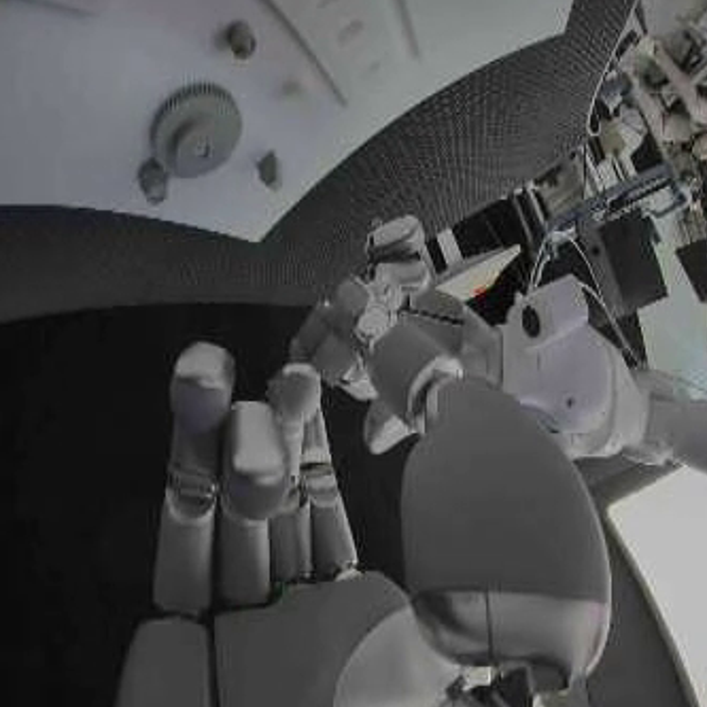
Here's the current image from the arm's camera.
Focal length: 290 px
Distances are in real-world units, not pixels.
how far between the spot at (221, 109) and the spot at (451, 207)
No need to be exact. 47 cm
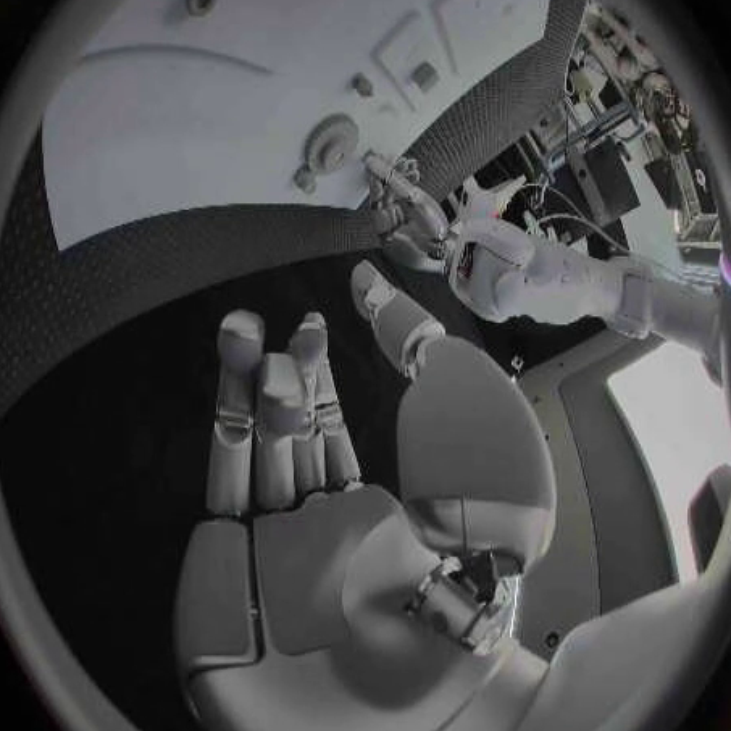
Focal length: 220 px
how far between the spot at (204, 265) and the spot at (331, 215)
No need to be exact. 21 cm
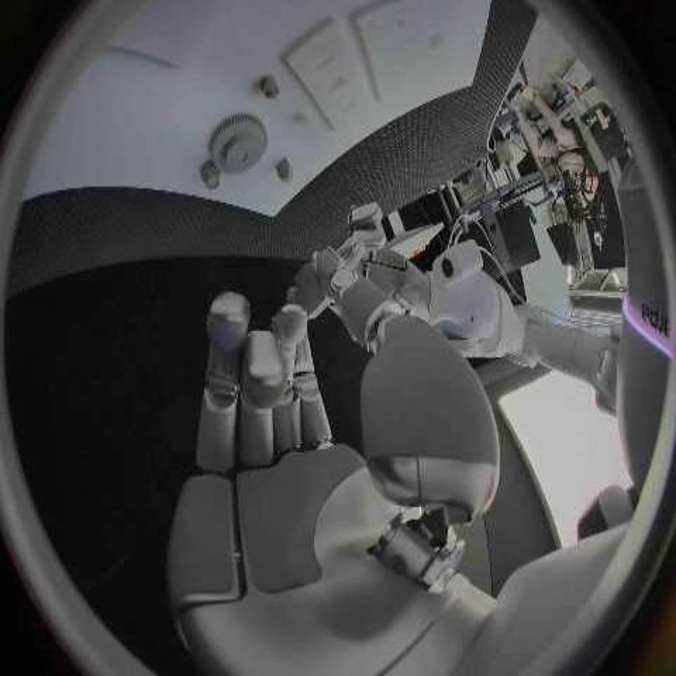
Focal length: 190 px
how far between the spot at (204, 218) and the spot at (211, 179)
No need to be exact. 9 cm
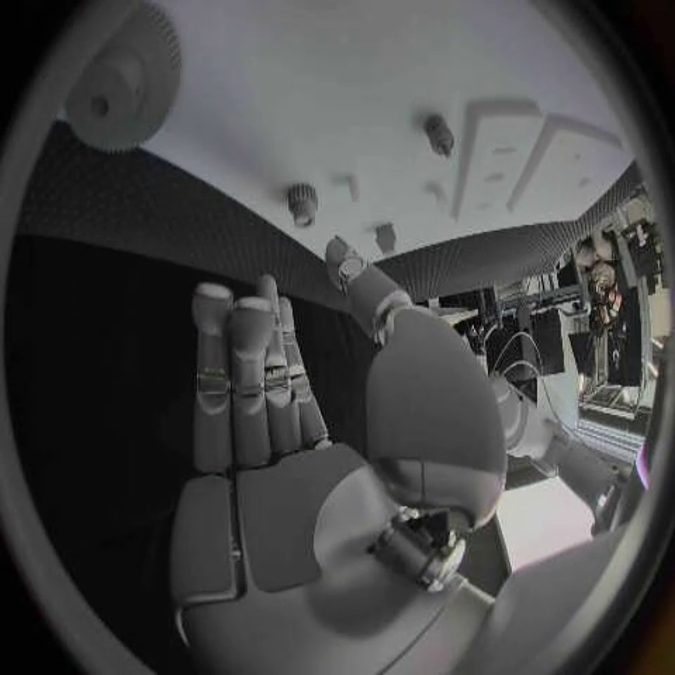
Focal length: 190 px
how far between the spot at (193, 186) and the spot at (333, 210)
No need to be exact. 11 cm
